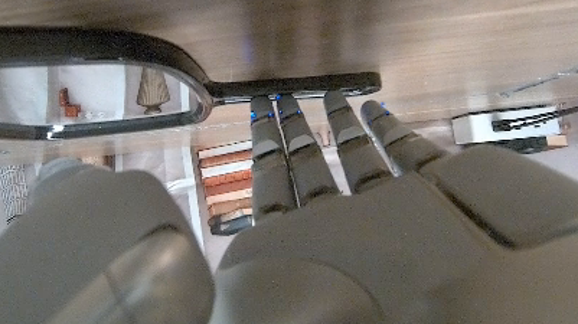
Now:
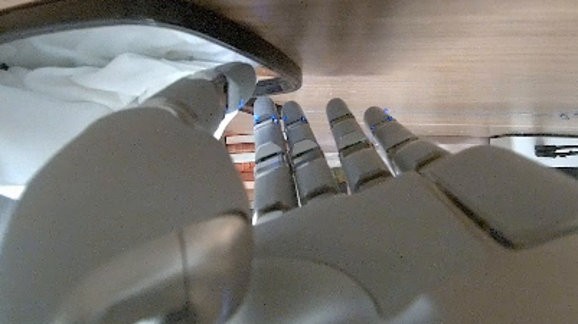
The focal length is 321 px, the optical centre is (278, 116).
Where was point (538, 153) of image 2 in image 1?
[495, 128]
